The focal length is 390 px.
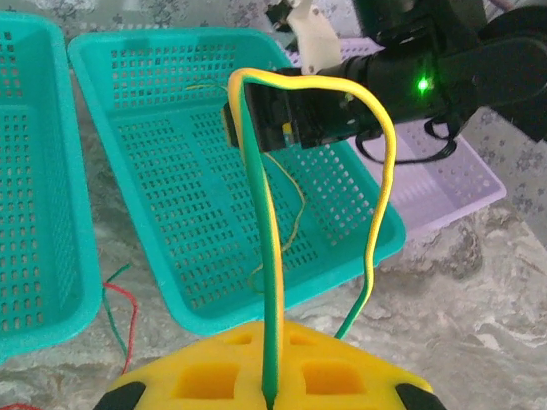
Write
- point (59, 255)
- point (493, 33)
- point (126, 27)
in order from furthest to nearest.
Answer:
point (126, 27), point (59, 255), point (493, 33)

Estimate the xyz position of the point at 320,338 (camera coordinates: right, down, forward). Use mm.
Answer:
(9, 27, 80)

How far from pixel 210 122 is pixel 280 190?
0.14 m

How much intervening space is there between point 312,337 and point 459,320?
19.98 inches

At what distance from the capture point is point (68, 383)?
0.33 metres

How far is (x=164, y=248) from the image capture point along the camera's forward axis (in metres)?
0.42

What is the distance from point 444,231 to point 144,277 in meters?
0.44

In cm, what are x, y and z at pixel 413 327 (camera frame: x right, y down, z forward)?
(17.1, 14.9, 48.4)

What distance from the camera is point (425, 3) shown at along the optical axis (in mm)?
233

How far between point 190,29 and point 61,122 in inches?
8.43

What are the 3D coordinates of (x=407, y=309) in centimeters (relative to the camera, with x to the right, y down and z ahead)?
(16.7, 13.0, 49.6)

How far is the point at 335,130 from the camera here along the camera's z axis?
312 millimetres

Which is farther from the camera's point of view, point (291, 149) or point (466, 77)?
point (291, 149)

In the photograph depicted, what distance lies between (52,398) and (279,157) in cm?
36.7

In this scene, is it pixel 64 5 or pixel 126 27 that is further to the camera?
pixel 126 27

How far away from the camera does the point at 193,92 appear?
538 mm

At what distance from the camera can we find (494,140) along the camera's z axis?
2.560ft

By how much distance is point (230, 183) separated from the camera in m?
0.50

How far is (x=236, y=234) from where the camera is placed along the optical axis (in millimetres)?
464

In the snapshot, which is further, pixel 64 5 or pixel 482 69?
pixel 64 5

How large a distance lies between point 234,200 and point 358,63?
0.820 feet

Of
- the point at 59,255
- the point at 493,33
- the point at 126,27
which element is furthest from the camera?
the point at 126,27

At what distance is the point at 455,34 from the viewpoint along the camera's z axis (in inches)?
9.01
